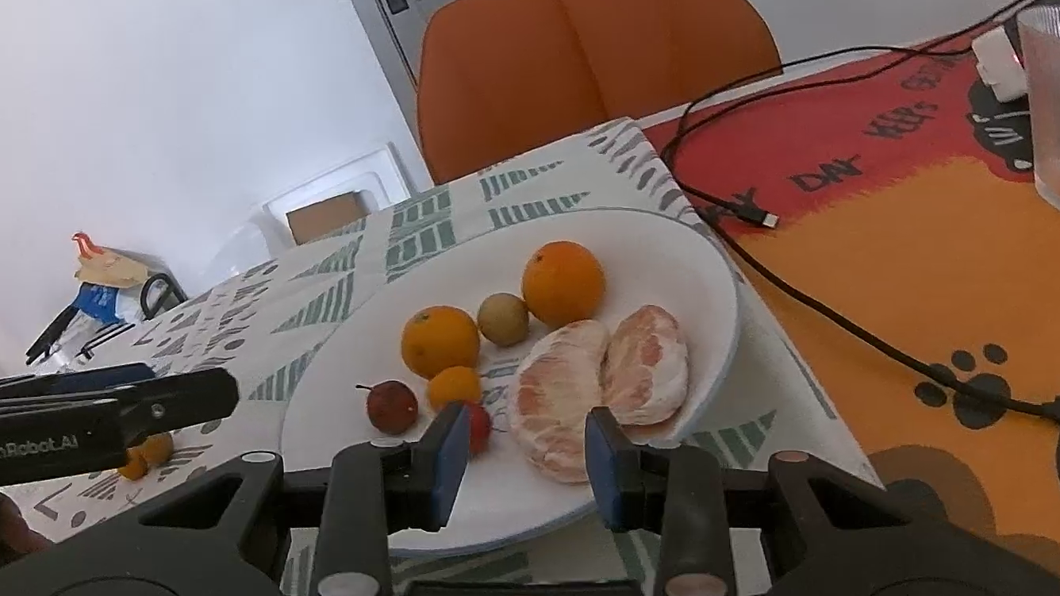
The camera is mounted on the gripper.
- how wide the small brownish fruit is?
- 2.5 centimeters
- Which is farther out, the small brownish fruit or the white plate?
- the small brownish fruit
